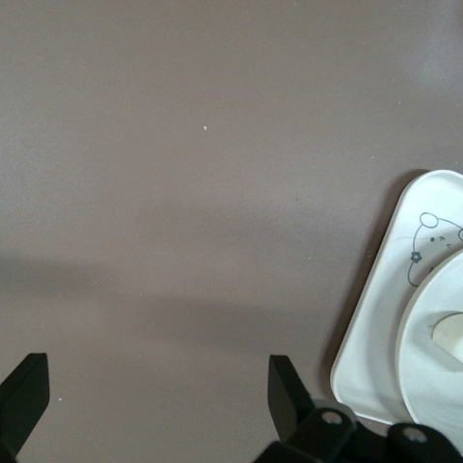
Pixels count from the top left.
The lateral shift required before the jaws line up with the plate near [443, 393] is 9.8 inches right.
As shown by the wrist cam, the gripper reaches the plate near [443, 393] in aim by moving down.
The approach depth from the fingertips to the plate near [443, 393] is about 6.5 inches.
